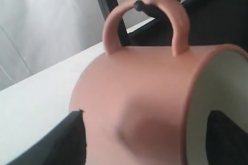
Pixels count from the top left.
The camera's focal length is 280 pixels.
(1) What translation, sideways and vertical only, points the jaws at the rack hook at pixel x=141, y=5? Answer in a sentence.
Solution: The end effector points straight at the rack hook at pixel x=141, y=5 after shifting 0.2cm to the left and 4.9cm up.
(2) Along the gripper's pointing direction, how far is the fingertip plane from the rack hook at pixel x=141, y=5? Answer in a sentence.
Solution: The gripper's remaining advance to be level with the rack hook at pixel x=141, y=5 is 2.8cm.
